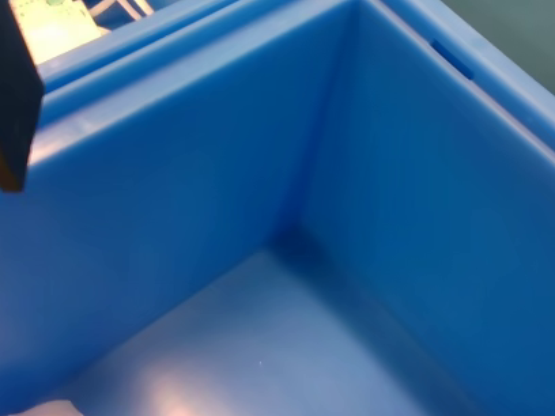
Query: How far is the surface at (x=207, y=42) from where the picture was taken? Report lengths in centimeters. Answer in a sentence.
Result: Measured from the camera, the surface at (x=207, y=42) is 20.0 cm away.
Query: Do you think the surface at (x=362, y=389) or the surface at (x=552, y=181) is closer to the camera? Answer in a sentence.
Result: Of the two, the surface at (x=362, y=389) and the surface at (x=552, y=181), the one nearest the camera is the surface at (x=552, y=181).
Query: How far into the scene is the surface at (x=214, y=331), counting from the camera? Report lengths in centimeters. Answer in a sentence.
Result: Relative to the camera, the surface at (x=214, y=331) sits at a depth of 28.5 cm.
